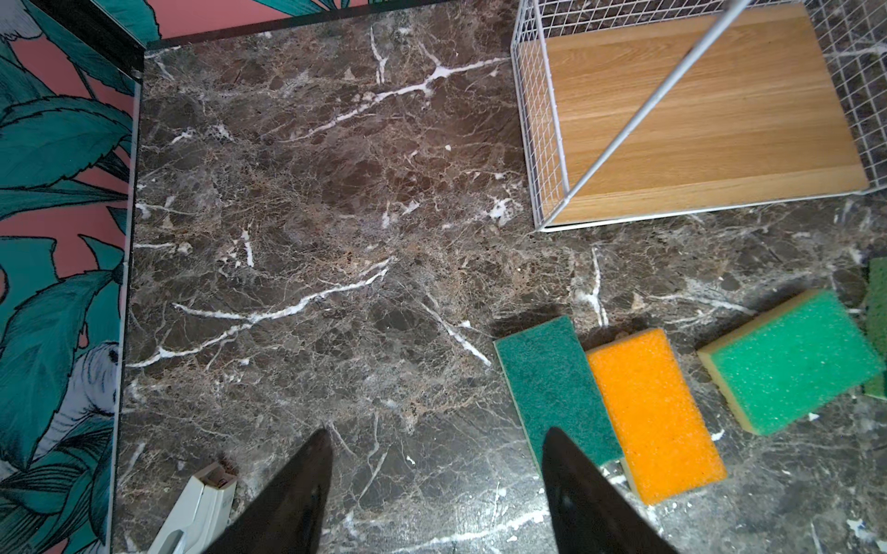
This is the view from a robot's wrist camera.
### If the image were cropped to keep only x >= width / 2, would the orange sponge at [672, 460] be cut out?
no

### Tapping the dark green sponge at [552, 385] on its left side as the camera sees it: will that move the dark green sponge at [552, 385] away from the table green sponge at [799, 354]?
no

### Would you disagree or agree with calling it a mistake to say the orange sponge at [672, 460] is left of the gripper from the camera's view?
agree

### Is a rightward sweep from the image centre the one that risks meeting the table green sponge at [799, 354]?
yes

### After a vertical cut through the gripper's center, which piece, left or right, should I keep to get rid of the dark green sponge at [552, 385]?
left

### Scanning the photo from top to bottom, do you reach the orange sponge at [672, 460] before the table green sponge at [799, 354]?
no

